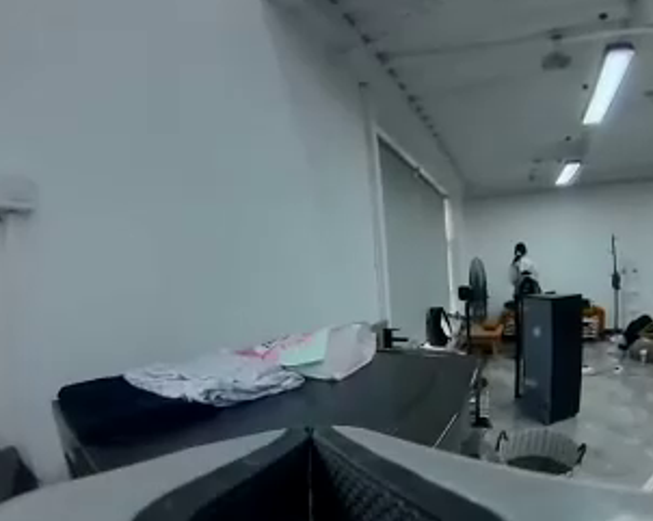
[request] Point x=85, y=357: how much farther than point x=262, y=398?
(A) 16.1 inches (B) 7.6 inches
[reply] B
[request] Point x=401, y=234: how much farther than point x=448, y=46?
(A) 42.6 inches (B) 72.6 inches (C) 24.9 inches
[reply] A
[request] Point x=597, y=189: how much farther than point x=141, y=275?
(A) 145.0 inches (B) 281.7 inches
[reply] A
